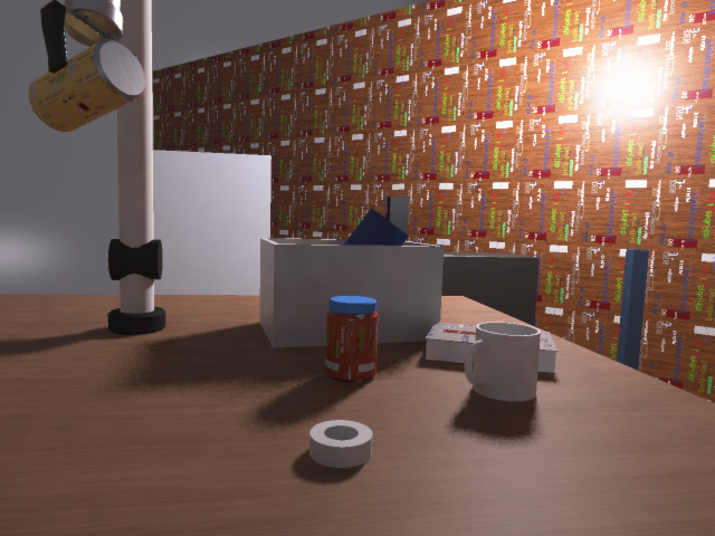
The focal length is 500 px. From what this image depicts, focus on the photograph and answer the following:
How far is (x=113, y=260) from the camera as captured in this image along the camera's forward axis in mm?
866

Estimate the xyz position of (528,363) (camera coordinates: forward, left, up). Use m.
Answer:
(0.615, -0.209, -0.117)

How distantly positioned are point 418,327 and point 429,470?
46.4 centimetres

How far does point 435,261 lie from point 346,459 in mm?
509

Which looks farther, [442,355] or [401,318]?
[401,318]

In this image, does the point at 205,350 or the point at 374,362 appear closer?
the point at 374,362

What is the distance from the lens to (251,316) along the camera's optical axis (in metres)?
1.068

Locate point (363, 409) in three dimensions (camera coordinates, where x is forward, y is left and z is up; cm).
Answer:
(57.5, -0.7, -16.2)

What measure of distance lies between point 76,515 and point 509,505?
12.64 inches

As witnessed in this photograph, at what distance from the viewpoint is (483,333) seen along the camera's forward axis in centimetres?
63.0

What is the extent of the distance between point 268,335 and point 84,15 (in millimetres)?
532

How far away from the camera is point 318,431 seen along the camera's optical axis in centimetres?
46.8

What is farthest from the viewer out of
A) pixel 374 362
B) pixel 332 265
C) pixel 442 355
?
pixel 332 265

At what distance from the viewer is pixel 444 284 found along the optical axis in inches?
95.52

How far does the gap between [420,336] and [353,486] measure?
19.94 inches

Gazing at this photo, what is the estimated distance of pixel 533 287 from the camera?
2509 millimetres

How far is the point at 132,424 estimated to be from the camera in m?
0.513

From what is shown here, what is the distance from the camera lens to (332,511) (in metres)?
0.374

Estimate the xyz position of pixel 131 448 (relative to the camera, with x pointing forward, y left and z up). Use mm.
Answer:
(462, 208, -167)

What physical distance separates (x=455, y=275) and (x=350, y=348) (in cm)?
184.3

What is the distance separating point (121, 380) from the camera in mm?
645

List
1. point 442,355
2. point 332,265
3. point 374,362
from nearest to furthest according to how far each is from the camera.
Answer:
point 374,362 < point 442,355 < point 332,265
